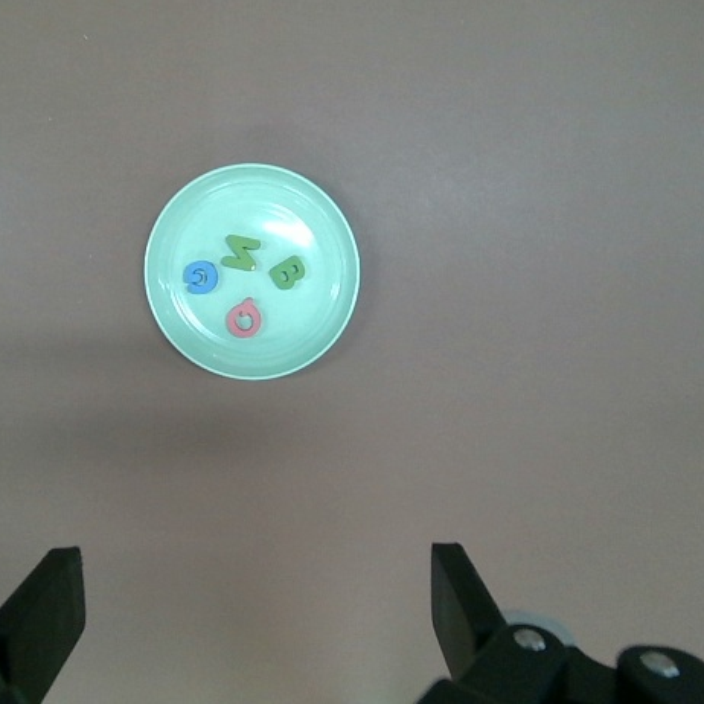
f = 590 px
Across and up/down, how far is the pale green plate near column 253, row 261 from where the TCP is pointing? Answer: left by 1.0 inches, up by 3.5 inches
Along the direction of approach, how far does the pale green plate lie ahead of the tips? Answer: 16.2 inches
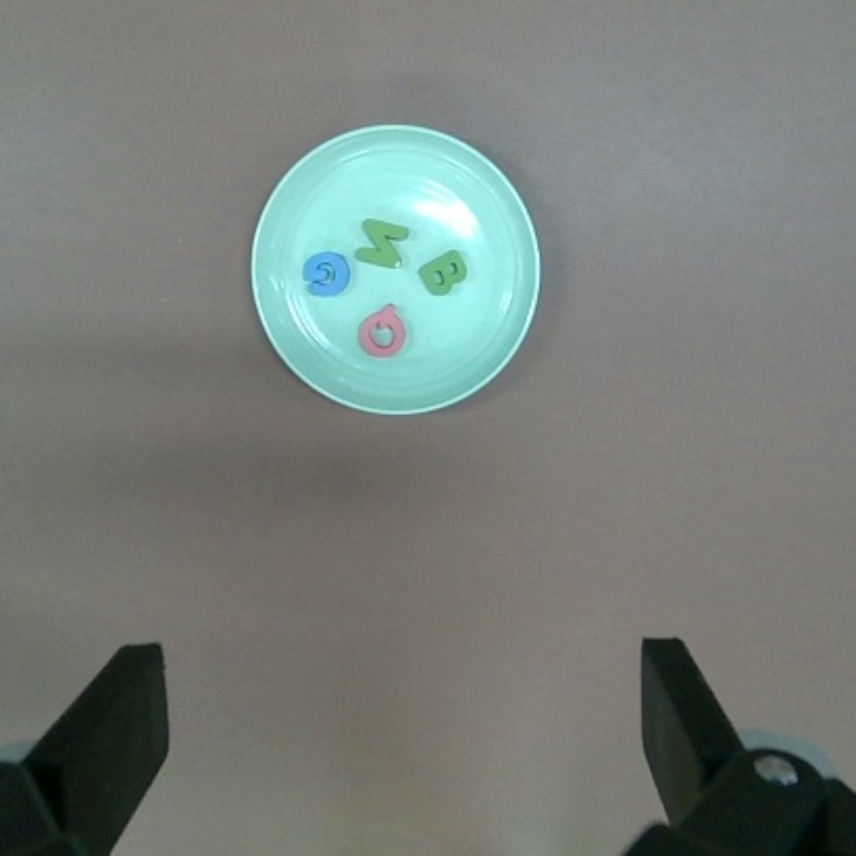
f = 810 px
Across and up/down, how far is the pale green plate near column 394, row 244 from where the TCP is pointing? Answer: left by 1.1 inches, up by 3.7 inches
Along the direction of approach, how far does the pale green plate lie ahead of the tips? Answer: 16.7 inches
